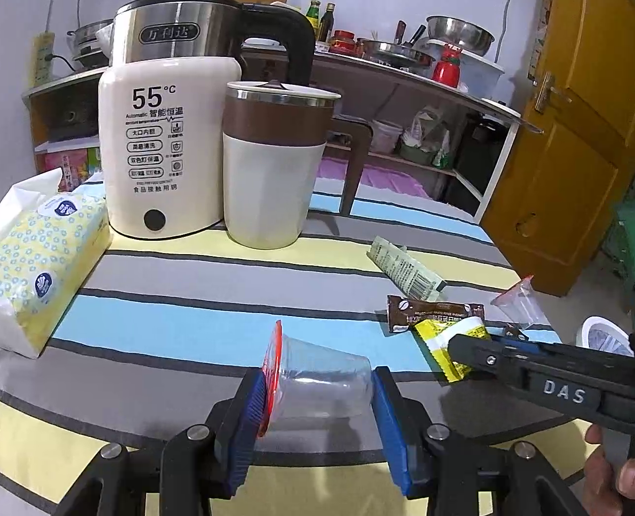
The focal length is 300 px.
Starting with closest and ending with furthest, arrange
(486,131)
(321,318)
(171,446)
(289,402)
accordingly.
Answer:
1. (171,446)
2. (289,402)
3. (321,318)
4. (486,131)

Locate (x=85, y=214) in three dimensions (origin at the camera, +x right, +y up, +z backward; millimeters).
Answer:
(-181, 41, -184)

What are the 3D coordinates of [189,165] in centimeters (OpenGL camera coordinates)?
(-10.5, 7.9, -22.6)

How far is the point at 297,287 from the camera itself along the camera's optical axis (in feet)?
0.753

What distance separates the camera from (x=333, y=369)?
0.363 ft

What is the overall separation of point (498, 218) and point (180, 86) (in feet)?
4.107

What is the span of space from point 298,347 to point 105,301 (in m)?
0.161

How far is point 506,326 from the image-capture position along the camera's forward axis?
225 mm

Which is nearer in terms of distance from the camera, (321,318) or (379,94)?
(321,318)

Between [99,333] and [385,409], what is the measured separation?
180 mm

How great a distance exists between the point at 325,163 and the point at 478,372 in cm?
98.6

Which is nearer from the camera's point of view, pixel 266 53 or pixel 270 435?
pixel 270 435

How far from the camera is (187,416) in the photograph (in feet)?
0.429

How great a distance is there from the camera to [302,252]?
0.880ft

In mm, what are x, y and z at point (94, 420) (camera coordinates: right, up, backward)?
(-121, -82, -111)

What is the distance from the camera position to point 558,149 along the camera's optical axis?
883 mm

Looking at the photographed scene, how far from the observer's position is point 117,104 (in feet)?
0.579

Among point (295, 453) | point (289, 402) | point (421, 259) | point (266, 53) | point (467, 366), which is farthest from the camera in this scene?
point (266, 53)

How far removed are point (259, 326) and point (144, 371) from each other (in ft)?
0.262

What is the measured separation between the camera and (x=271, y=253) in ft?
0.851

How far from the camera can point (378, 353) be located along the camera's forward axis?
18.9 cm

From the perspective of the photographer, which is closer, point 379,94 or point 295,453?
point 295,453

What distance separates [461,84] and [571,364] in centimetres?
99.8
